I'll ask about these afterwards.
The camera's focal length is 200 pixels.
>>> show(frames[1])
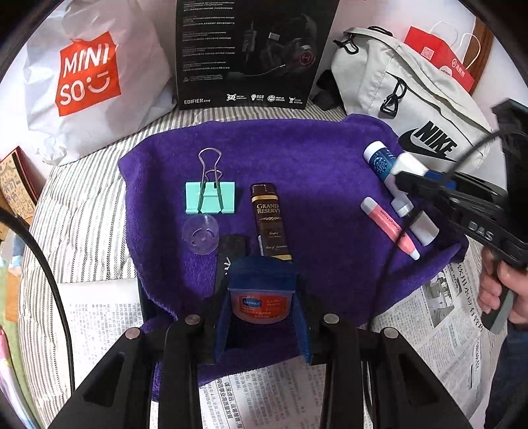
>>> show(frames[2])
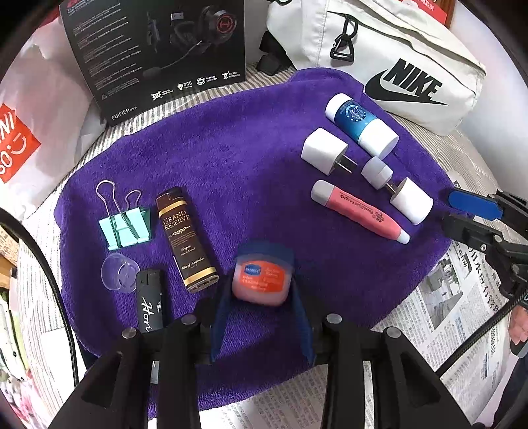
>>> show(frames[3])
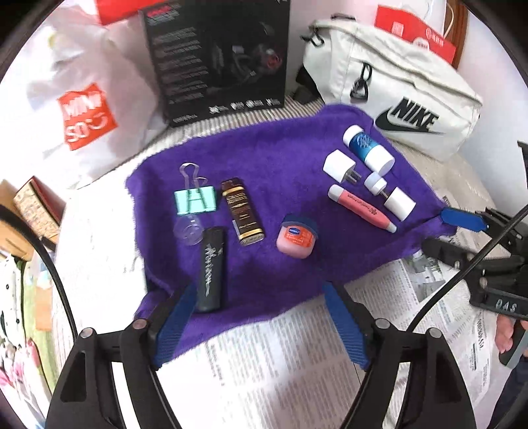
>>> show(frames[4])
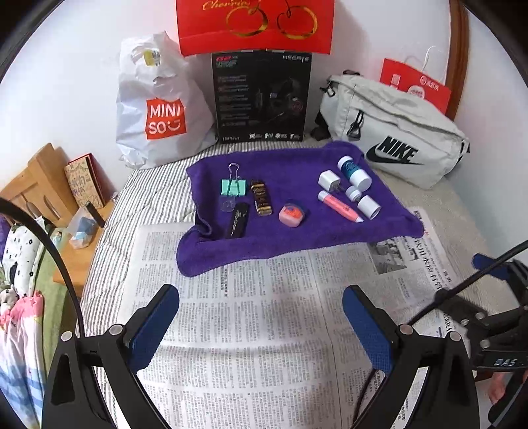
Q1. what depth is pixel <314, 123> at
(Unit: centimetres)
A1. 51.7

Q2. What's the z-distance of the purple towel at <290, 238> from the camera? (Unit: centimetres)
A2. 25.3

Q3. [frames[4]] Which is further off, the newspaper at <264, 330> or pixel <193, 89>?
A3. pixel <193, 89>

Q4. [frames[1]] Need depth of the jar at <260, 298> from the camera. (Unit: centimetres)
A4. 10.2

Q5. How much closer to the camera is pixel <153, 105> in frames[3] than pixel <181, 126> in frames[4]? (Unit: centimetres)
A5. 9.5

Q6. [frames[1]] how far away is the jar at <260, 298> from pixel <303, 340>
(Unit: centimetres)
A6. 3.4

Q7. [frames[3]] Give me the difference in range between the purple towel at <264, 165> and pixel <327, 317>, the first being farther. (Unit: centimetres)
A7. 8.1

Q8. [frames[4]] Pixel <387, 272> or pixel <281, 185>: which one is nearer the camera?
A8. pixel <387, 272>

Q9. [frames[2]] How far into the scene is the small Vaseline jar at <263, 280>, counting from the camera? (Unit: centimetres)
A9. 10.7

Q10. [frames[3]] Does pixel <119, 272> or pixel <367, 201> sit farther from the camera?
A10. pixel <367, 201>

